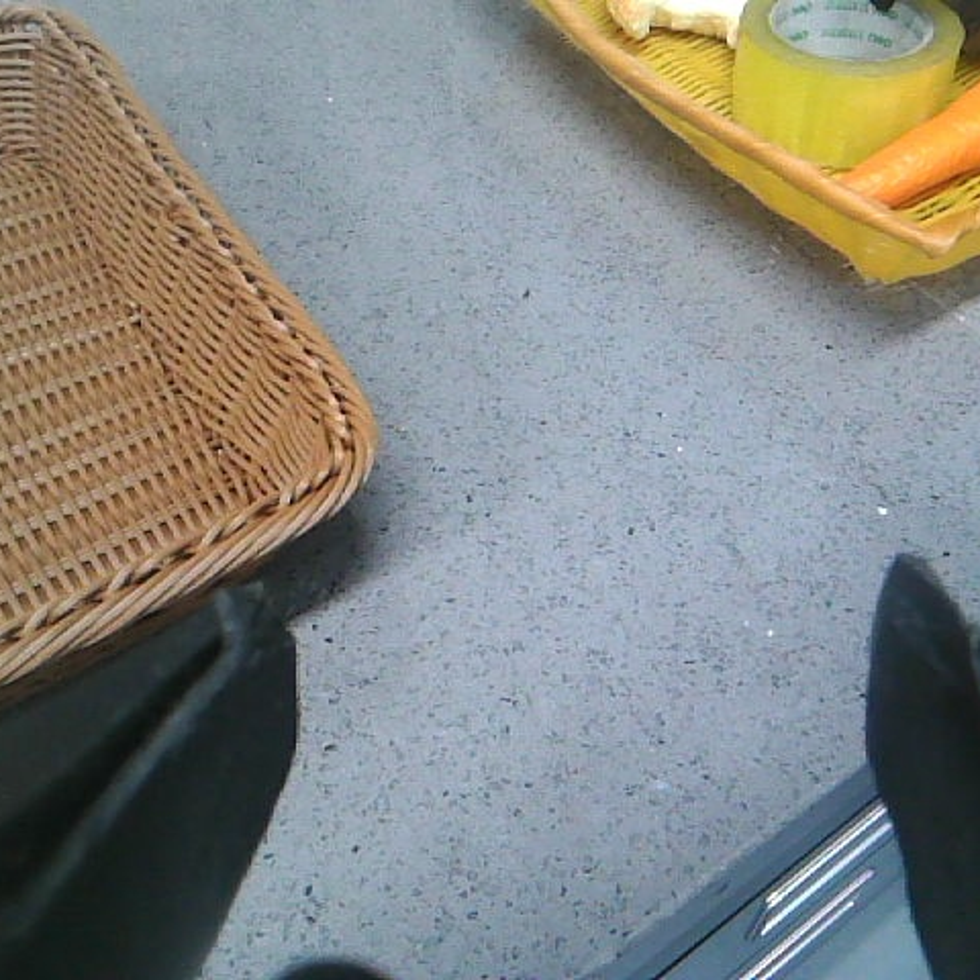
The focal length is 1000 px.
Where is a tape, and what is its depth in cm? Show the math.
Pixel: (836, 76)
Edge pixels: (733, 83), (950, 83)
Span in the image = 950 - 733 = 217 px
Actual span ≈ 10.3 cm
Distance = focal length * actual span / span in the image = 1000 * 10.3 / 217 = 47.5 cm
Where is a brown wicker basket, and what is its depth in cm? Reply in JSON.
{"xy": [160, 419], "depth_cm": 37.2}
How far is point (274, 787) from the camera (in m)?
0.103
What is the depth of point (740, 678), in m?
0.330
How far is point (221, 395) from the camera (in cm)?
36.4
